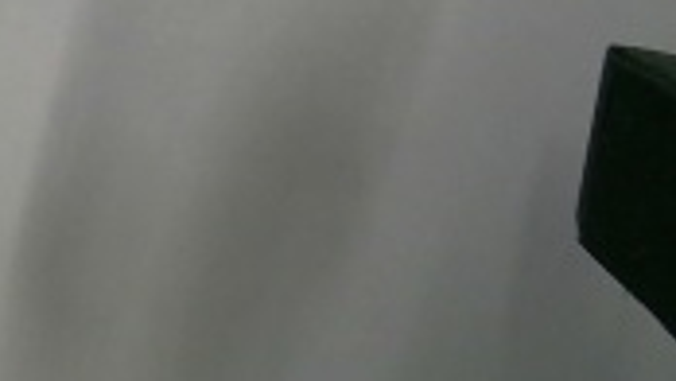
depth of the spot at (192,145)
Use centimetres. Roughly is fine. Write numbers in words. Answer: Fourteen centimetres.
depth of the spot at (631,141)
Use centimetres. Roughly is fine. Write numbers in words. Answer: Ten centimetres.
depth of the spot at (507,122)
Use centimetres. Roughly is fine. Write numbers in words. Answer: Fifteen centimetres.
